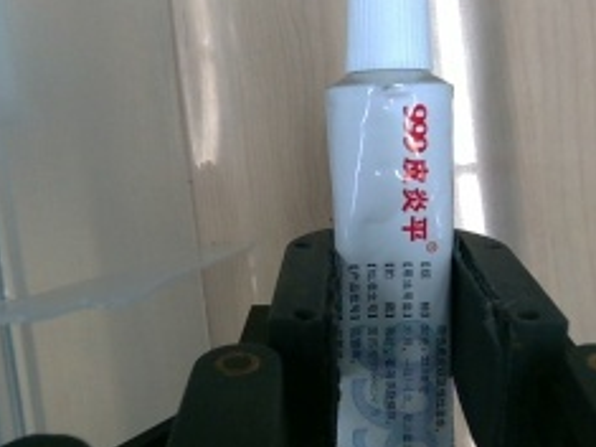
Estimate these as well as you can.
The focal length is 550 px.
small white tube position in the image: (x=389, y=204)
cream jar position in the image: not found
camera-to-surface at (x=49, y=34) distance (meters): 0.171
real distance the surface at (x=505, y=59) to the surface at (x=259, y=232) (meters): 0.089
